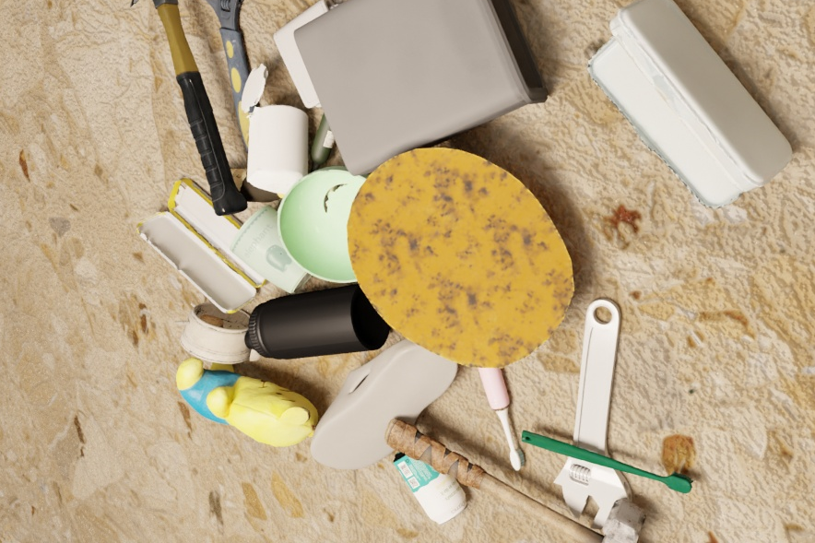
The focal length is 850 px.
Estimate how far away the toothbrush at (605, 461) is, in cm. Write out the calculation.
Edge pixels: (521, 433), (692, 487)
Actual size across the line of sight ≈ 20.0 cm
Apparent size = sqrt((692 - 521)^2 + (487 - 433)^2) = 179 px
Distance = focal length * actual size / apparent size = 850 * 20.0 / 179 = 95.0 cm
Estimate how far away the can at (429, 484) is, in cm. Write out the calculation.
Edge pixels: (399, 453), (446, 522)
Actual size across the line of sight ≈ 10.7 cm
Apparent size = sqrt((446 - 399)^2 + (522 - 453)^2) = 83 px
Distance = focal length * actual size / apparent size = 850 * 10.7 / 83 = 109.6 cm
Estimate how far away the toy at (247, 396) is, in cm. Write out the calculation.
Edge pixels: (175, 375), (313, 431)
Actual size across the line of sight ≈ 20.7 cm
Apparent size = sqrt((313 - 175)^2 + (431 - 375)^2) = 149 px
Distance = focal length * actual size / apparent size = 850 * 20.7 / 149 = 118.1 cm
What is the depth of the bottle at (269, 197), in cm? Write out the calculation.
Edge pixels: (232, 174), (345, 170)
Actual size across the line of sight ≈ 15.2 cm
Apparent size = sqrt((345 - 232)^2 + (174 - 170)^2) = 113 px
Distance = focal length * actual size / apparent size = 850 * 15.2 / 113 = 114.3 cm
